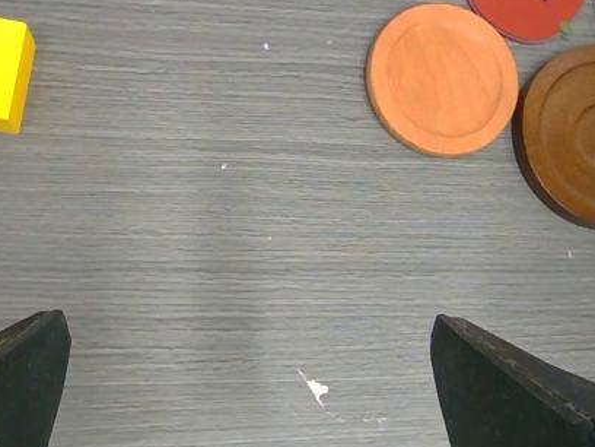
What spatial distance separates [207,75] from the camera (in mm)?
345

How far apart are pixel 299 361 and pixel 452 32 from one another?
0.678 ft

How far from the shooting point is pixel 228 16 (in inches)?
13.90

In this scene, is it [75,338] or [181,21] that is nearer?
[75,338]

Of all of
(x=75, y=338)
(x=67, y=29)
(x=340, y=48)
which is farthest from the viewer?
(x=340, y=48)

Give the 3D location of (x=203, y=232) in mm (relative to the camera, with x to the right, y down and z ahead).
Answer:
(-50, 5, 331)

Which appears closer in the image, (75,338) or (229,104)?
(75,338)

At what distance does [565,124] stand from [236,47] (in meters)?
0.193

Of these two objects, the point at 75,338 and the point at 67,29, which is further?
the point at 67,29

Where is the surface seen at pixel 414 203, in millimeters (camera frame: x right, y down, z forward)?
(65, -11, 357)

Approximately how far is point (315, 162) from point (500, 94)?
0.381 ft

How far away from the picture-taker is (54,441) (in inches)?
11.77

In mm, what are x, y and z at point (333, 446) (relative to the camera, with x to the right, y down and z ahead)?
(18, 116, 326)

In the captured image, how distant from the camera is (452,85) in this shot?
1.206 feet

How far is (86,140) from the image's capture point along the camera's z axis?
1.071 ft

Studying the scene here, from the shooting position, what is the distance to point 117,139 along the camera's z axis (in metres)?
0.330

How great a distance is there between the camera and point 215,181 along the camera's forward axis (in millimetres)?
336

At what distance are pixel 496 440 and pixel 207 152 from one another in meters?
0.254

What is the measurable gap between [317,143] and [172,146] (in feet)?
0.259

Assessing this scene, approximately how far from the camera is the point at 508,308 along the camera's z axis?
35.7 cm

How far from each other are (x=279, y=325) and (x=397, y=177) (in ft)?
0.347

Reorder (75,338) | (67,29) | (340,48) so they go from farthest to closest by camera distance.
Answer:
1. (340,48)
2. (67,29)
3. (75,338)

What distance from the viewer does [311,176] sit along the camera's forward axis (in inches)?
13.69
